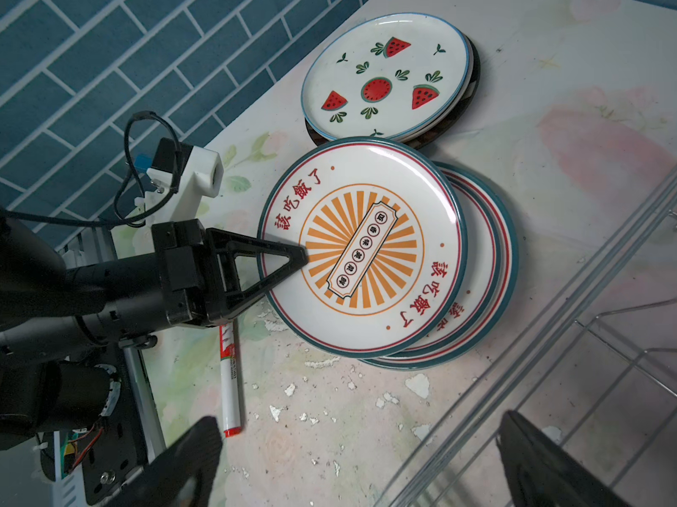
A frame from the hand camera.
To open up the sideways distance to the red-and-white marker at <230, 404>, should the arm shift left or right as seen by the wrist camera?
Answer: right
I want a half-size crop that excludes the part of the dish rack at <625, 370>. Which half do I discard, left or right?
Answer: right
